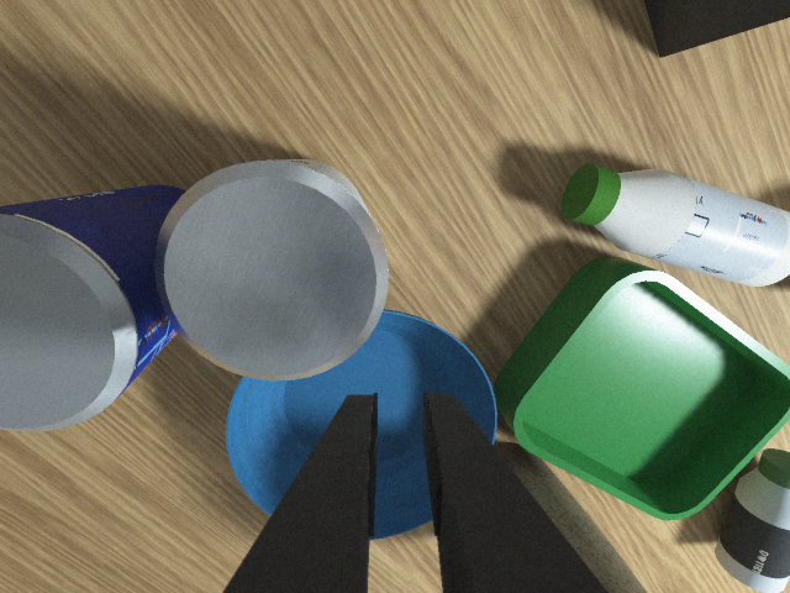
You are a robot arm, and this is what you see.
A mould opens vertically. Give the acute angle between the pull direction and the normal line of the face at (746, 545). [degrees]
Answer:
around 70 degrees
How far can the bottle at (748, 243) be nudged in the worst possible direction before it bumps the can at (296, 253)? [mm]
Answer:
around 108mm
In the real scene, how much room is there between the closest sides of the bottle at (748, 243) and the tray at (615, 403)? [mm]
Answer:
around 5mm
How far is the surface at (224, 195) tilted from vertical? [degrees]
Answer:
around 90 degrees
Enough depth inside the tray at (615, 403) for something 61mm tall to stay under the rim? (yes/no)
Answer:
no
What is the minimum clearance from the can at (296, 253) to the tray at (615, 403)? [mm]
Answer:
around 122mm
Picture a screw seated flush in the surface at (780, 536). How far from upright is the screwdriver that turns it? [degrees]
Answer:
around 30 degrees
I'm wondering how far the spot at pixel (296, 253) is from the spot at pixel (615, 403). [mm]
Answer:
around 266mm
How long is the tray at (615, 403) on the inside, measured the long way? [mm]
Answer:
around 162mm
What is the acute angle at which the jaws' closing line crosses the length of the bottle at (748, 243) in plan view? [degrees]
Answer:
around 15 degrees
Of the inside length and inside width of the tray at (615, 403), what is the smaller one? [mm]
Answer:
around 119mm
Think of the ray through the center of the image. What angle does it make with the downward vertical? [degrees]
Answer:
around 20 degrees
